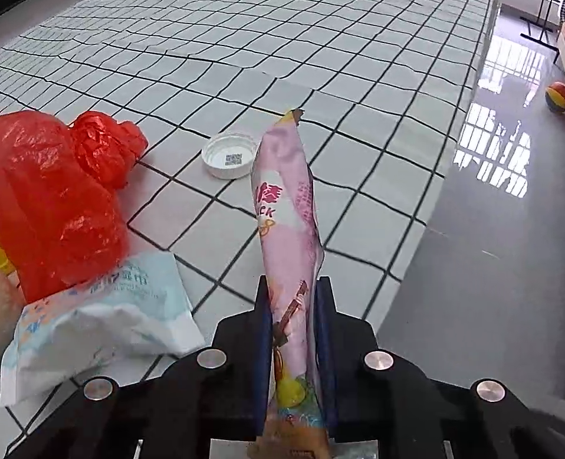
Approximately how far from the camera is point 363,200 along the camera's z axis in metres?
0.22

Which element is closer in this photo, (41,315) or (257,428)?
(257,428)

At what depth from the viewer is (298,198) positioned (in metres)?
0.12

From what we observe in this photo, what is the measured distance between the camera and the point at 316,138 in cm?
25.8

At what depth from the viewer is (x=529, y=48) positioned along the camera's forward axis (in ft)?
6.61

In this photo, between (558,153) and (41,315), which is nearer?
(41,315)

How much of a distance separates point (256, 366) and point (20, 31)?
5.603ft

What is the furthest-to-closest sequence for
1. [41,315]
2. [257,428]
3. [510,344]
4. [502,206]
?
[502,206], [510,344], [41,315], [257,428]

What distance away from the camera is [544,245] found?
1042 millimetres

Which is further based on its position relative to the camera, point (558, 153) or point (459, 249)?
point (558, 153)

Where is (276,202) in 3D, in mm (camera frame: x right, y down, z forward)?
(-2, -9, 122)

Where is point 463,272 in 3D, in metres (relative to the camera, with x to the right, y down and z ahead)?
(0.554, 0.140, 1.013)

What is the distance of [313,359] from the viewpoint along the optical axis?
3.78 inches

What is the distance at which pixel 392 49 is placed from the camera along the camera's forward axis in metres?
0.35

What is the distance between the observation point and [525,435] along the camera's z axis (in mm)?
51

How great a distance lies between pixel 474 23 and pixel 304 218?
493 mm

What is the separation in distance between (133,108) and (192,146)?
0.306 feet

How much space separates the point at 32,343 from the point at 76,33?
1.839 ft

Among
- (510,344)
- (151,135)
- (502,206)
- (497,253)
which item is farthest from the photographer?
(502,206)

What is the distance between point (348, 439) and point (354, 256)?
0.443 ft

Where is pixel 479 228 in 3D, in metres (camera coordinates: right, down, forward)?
(0.671, 0.003, 1.111)

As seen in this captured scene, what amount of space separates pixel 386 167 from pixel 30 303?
0.24 metres

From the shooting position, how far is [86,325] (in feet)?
0.43
